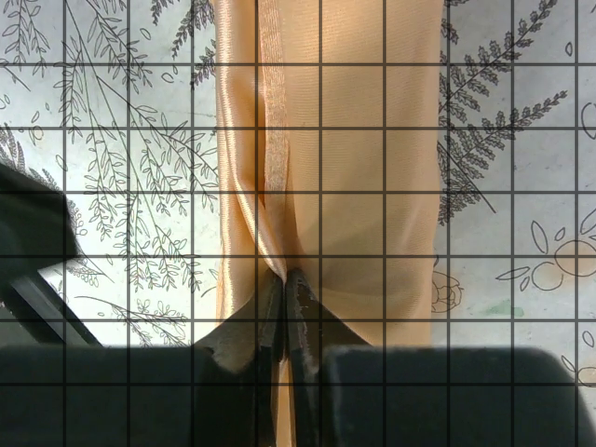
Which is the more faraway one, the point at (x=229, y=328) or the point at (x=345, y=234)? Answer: the point at (x=345, y=234)
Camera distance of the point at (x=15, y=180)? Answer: 91mm
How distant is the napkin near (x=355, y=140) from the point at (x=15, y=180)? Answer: 86mm
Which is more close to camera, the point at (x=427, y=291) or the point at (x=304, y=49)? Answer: the point at (x=304, y=49)
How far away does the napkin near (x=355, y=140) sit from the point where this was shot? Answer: 113mm
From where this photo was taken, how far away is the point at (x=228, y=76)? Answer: 122mm
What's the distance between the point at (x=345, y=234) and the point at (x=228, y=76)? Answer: 59mm
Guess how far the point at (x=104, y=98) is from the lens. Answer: 157mm
